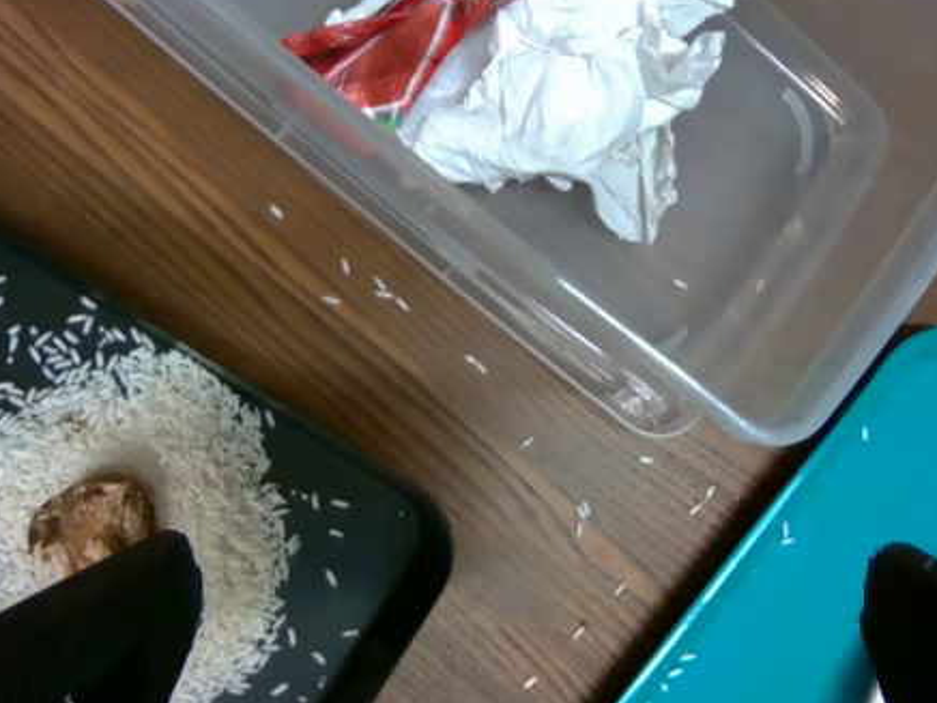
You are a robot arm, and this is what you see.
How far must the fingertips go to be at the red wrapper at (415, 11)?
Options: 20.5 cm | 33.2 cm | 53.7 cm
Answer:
20.5 cm
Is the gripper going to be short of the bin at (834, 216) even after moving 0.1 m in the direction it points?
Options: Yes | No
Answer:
Yes
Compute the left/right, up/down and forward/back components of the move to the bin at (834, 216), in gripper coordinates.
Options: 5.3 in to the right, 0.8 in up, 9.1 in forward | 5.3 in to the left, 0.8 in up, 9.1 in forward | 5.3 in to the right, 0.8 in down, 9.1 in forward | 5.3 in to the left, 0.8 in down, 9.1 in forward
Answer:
5.3 in to the right, 0.8 in down, 9.1 in forward
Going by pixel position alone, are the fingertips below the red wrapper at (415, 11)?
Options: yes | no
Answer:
yes
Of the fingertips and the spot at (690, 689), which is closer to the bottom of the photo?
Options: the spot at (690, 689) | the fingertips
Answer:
the spot at (690, 689)
